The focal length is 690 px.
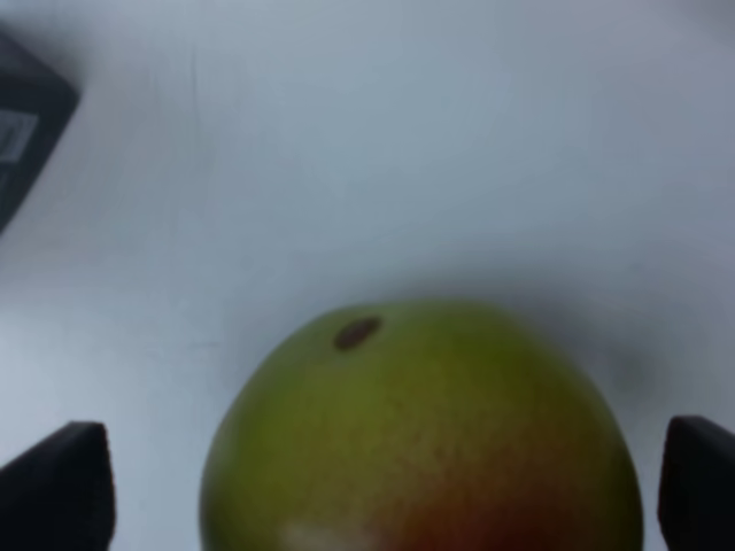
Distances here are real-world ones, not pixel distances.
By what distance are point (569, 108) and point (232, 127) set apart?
72mm

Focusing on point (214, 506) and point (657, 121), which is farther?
point (657, 121)

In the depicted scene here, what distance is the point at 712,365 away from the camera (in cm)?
14.9

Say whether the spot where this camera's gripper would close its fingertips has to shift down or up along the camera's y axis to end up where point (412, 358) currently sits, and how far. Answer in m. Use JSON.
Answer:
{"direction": "up", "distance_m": 0.019}

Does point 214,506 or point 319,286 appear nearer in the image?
point 214,506

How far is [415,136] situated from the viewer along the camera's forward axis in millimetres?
149

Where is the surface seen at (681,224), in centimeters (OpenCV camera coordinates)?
(6.5, -1.1, 14.6)

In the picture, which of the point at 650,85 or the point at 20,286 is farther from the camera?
the point at 20,286

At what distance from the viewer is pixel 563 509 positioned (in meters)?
0.096

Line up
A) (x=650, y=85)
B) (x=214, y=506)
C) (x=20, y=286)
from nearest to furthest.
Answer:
(x=214, y=506) < (x=650, y=85) < (x=20, y=286)

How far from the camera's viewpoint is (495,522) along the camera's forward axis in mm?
93

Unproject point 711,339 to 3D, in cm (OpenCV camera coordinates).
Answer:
(7.3, 1.3, 14.8)

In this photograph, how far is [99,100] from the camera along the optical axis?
15.5cm

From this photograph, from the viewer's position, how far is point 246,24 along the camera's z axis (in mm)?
150

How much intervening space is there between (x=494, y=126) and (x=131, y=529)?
0.414ft

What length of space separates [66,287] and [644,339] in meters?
0.130

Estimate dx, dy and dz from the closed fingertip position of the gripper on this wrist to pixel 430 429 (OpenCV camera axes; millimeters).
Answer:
(4, -10, -23)

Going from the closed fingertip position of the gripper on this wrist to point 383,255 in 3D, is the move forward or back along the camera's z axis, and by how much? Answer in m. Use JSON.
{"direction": "forward", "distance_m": 0.033}

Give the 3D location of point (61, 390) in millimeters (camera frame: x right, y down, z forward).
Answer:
(-72, 26, 165)

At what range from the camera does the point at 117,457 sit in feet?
0.544

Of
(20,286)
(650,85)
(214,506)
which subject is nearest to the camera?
(214,506)

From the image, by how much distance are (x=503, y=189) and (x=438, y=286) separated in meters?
0.025

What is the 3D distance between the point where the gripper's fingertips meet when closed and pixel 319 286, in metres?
0.048

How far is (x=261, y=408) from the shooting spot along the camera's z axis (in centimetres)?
10.9

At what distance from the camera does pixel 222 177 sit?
0.507ft

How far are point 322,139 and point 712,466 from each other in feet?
0.317

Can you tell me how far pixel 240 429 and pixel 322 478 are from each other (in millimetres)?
19
